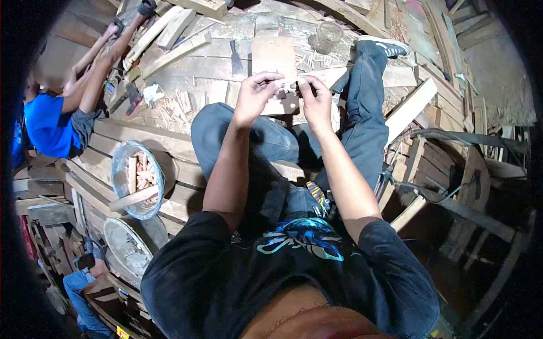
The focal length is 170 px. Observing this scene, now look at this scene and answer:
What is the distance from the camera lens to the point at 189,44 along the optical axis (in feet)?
1.954

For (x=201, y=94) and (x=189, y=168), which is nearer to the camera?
(x=189, y=168)

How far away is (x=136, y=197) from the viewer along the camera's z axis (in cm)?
41.3

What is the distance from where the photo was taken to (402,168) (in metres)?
0.688

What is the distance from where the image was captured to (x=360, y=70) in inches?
21.20

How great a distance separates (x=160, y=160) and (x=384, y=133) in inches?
30.62

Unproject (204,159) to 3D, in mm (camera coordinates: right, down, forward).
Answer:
(-185, -18, 413)

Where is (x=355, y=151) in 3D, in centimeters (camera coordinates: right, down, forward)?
(22.8, -4.3, 47.4)

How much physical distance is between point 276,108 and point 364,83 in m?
0.355

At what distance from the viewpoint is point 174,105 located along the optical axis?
63.5 cm

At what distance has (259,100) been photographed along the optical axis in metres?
0.321

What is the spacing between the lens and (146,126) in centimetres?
64.7

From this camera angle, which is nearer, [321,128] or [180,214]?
[321,128]

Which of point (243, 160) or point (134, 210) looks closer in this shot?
point (243, 160)

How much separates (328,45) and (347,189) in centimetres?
62.6

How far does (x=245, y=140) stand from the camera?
371mm

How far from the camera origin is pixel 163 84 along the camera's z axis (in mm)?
619

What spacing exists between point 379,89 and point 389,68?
0.290 meters

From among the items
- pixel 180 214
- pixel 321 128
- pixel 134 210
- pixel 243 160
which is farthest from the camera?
pixel 180 214

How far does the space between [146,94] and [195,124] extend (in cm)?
53.8

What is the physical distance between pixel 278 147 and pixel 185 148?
0.326m

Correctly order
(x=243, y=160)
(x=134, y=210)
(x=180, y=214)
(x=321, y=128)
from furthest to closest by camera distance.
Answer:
(x=180, y=214), (x=134, y=210), (x=243, y=160), (x=321, y=128)

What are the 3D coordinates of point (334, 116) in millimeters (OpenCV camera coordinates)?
(203, -178, 580)
